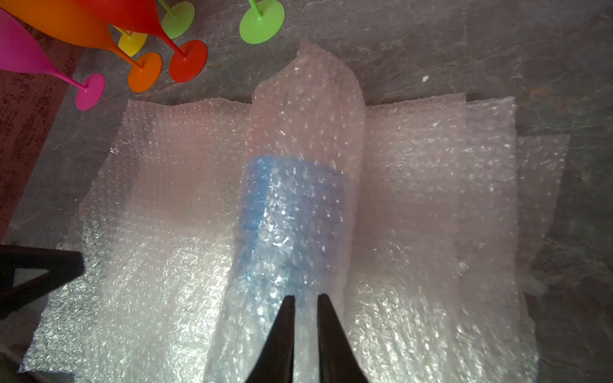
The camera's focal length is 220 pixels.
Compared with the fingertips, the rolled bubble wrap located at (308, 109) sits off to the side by 0.3 centimetres right.
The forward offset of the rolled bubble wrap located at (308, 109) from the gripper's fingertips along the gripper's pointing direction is 8.1 centimetres.
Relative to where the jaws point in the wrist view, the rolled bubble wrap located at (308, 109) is 6.8 centimetres up.
